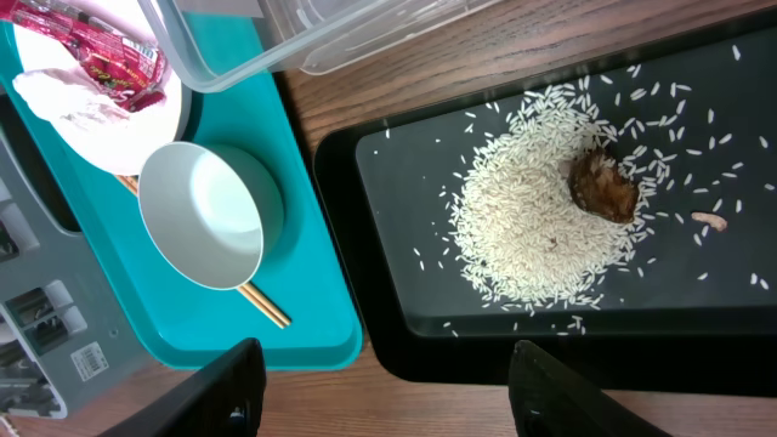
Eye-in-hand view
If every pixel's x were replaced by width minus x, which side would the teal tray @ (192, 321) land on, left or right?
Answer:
Right
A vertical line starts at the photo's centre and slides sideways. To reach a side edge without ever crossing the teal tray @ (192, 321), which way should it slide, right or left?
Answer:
Right
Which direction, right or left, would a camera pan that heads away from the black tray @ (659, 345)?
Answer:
Left
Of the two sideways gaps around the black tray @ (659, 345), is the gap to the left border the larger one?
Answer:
Yes
